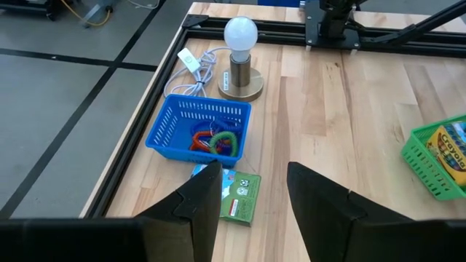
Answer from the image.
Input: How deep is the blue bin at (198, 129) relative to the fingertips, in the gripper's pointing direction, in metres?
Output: 0.318 m.
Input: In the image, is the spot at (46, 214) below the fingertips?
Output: Yes.
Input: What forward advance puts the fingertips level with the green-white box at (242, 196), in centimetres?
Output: About 19.5 cm, forward only.
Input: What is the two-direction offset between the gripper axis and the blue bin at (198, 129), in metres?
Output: It's 0.079 m to the left and 0.088 m down.
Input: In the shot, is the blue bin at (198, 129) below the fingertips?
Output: No.
